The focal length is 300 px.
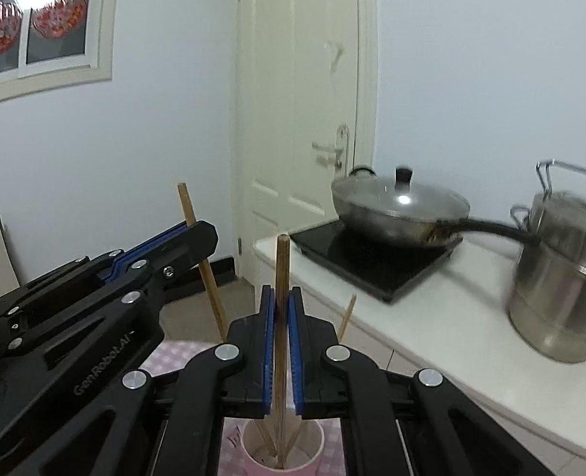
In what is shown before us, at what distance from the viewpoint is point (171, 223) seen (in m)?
1.609

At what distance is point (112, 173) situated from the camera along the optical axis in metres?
1.307

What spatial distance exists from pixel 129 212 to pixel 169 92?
2.216ft

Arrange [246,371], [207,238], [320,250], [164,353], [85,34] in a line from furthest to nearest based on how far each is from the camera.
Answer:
[85,34]
[320,250]
[164,353]
[207,238]
[246,371]

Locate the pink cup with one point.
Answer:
(280,467)

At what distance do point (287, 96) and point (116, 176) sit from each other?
0.948 meters

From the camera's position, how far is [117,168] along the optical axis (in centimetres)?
131.3

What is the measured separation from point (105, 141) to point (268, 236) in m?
0.990

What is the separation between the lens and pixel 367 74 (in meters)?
0.847

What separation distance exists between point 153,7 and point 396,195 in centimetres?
150.7

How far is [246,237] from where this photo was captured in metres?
1.765

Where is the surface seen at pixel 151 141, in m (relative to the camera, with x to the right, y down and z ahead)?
(-0.736, -0.499, 1.375)

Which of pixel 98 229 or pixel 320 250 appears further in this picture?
pixel 98 229

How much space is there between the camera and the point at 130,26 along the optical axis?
3.453 feet

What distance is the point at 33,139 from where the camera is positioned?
38.41 inches

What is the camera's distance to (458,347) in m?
0.391

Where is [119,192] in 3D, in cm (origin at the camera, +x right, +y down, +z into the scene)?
(-90.8, -22.8, 136.7)

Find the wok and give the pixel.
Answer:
(396,206)

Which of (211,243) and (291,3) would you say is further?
(291,3)
